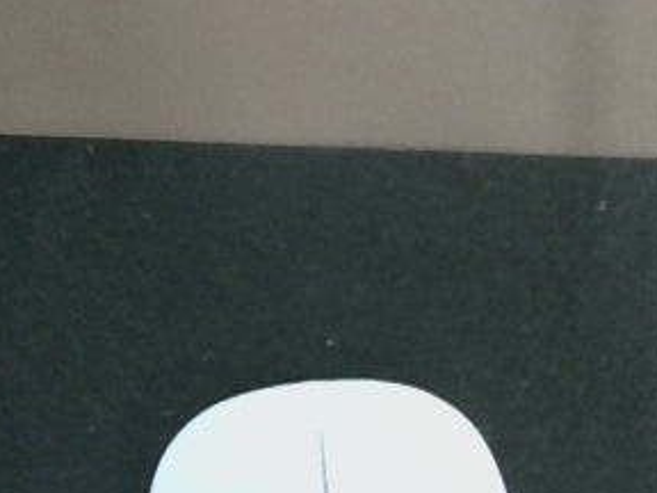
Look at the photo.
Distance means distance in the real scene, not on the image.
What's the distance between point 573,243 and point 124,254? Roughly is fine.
3 inches.
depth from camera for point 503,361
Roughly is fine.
7 inches.
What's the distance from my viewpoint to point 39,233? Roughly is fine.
7 inches.
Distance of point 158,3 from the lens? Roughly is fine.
7 inches.
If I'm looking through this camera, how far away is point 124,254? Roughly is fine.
7 inches.
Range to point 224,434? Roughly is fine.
7 inches.
